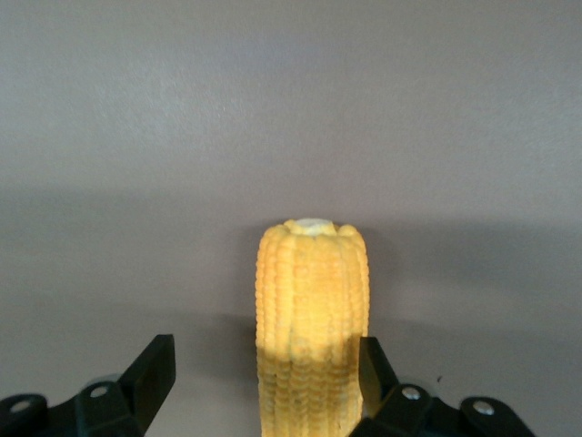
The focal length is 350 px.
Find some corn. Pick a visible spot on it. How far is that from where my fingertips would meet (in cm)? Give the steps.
Where the fingertips would meet: at (270, 348), depth ≈ 16.4 cm
Corn: at (312, 284), depth ≈ 14.1 cm
Ahead = object depth − fingertip depth = 14.1 − 16.4 = -2.3 cm
Right of the fingertips ≈ 1.8 cm
Down from the fingertips ≈ -3.4 cm
Total distance = √(ahead² + right² + down²) = √((-2.3)² + 1.8² + (-3.4)²) = 4.5 cm
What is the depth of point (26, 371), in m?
0.209
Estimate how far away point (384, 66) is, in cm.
16.9
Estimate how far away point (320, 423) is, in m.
0.149
